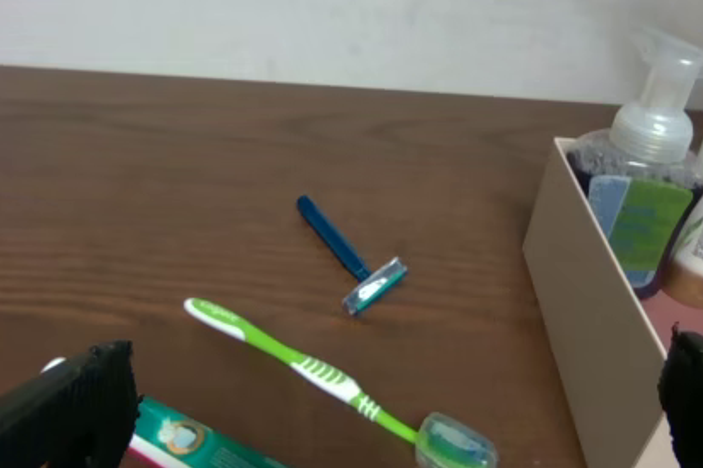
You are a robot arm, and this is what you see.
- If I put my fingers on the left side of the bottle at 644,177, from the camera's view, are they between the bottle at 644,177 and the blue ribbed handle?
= yes
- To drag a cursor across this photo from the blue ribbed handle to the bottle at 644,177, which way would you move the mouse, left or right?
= right
